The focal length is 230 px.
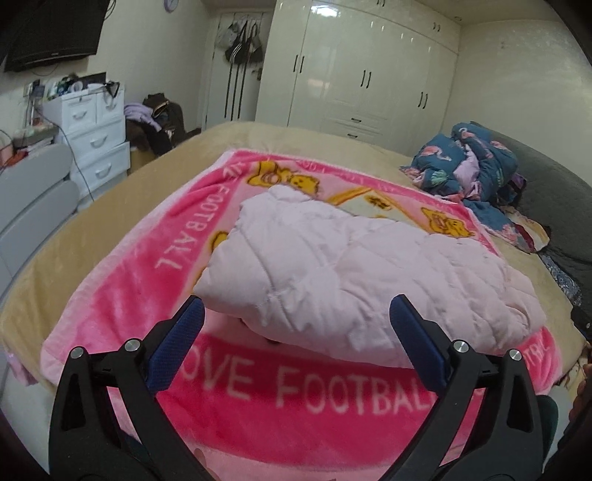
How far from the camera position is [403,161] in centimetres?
148.2

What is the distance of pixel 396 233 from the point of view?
1.110 ft

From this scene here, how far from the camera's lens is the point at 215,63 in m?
2.44

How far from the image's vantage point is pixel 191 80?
2315mm

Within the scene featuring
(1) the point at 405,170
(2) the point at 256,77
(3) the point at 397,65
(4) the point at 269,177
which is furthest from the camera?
(2) the point at 256,77

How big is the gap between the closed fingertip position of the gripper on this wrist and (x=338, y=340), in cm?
9.2

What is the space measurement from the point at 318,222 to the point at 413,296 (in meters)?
0.15

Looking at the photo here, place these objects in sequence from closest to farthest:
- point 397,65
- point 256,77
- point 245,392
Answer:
point 245,392 < point 397,65 < point 256,77

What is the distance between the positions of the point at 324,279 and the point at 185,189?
454mm

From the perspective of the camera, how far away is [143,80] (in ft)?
4.55

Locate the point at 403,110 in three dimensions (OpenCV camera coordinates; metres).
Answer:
(1.345, -1.573, 2.310)

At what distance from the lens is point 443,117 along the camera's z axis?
89.89 inches

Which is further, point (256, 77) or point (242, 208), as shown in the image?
point (256, 77)

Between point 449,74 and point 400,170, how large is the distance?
2.30 meters

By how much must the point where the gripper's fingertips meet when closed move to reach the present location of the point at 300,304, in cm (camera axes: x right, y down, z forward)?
(0.4, 2.3, 5.6)

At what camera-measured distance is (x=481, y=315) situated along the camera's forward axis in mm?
225

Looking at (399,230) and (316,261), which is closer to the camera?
(316,261)

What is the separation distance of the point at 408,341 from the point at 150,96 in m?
2.50

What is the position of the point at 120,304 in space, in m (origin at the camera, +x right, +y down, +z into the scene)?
(-0.239, 0.093, 0.232)

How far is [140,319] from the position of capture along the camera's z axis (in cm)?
22.6

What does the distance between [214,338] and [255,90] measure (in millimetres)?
3327

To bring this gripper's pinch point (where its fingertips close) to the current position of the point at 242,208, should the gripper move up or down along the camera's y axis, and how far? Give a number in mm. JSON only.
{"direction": "up", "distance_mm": 65}

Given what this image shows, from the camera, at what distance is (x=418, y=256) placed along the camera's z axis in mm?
287

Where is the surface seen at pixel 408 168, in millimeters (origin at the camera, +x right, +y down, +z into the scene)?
(669, -403, 1200)

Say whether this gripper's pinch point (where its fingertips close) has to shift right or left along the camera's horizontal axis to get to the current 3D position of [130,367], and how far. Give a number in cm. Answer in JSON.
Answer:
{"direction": "left", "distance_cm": 5.5}

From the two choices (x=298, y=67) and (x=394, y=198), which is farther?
(x=298, y=67)

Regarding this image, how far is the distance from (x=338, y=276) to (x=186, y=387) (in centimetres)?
20.3
